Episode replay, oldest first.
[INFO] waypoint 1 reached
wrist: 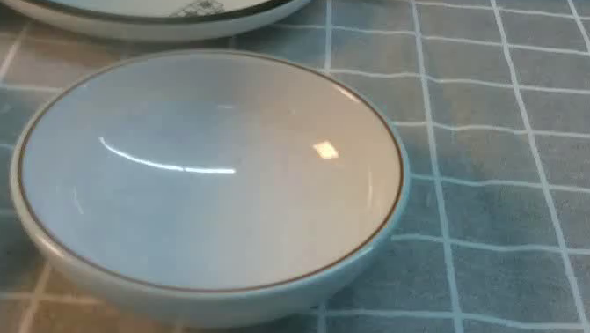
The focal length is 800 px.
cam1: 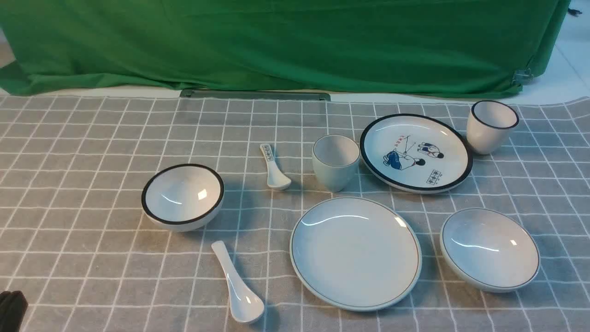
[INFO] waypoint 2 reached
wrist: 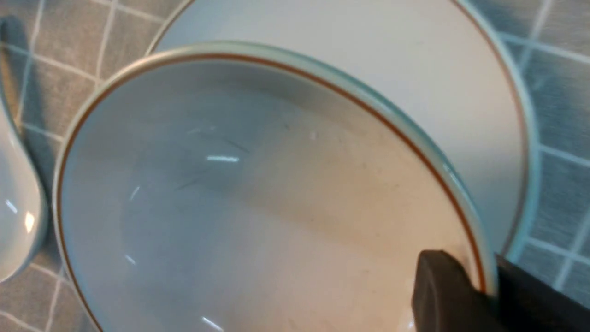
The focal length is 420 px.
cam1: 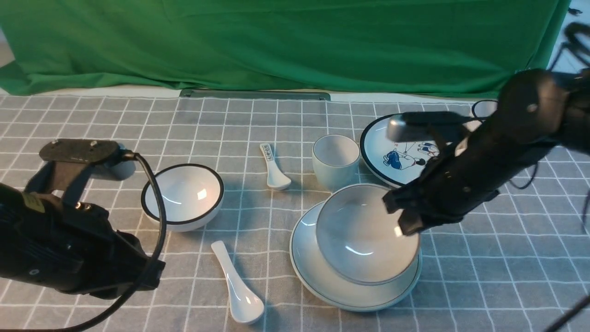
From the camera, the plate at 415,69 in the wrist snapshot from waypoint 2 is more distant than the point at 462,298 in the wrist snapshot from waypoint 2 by 96 millimetres.
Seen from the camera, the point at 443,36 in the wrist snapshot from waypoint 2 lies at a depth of 178 millimetres.
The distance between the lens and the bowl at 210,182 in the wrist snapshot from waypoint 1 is 322 millimetres.
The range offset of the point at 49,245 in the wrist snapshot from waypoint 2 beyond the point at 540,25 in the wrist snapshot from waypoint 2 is 69 millimetres.
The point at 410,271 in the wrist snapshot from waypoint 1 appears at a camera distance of 304 millimetres.
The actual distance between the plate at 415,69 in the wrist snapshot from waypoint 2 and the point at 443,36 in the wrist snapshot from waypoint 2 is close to 17 millimetres.
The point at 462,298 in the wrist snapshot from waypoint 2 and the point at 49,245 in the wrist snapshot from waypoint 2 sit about 244 millimetres from each other.
